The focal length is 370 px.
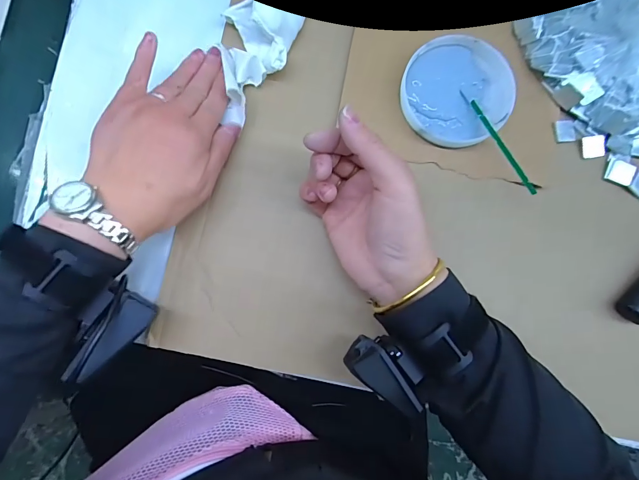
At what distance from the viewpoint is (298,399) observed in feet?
1.37

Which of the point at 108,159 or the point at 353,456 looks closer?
the point at 108,159

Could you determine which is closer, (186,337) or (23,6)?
(186,337)

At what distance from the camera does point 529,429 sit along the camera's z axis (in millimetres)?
256

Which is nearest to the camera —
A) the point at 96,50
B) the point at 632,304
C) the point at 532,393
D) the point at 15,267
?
the point at 15,267

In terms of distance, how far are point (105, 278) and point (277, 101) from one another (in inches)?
8.43

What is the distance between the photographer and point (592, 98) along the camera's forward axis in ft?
1.10

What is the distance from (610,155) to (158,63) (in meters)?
0.42

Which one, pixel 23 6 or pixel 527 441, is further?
pixel 23 6

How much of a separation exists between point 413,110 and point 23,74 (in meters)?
0.37

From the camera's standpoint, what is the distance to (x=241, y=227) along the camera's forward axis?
1.111 feet

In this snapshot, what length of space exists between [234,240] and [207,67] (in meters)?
0.16

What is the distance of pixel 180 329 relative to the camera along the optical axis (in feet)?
1.05

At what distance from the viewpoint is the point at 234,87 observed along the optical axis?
0.32 m

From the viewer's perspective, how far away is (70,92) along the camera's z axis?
35.0 centimetres

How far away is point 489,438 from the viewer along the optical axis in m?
0.26

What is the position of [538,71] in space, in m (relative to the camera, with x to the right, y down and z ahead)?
(0.207, -0.159, 0.348)

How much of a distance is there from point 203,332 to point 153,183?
135 mm

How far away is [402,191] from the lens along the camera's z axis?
244mm

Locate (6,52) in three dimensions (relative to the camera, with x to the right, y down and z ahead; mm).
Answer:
(-299, -179, 352)

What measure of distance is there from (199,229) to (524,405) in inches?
11.49

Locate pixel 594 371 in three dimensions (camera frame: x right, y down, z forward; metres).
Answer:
(0.380, 0.181, 0.510)

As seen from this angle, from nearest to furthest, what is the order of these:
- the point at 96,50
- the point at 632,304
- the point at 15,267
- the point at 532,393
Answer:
the point at 15,267 → the point at 532,393 → the point at 632,304 → the point at 96,50
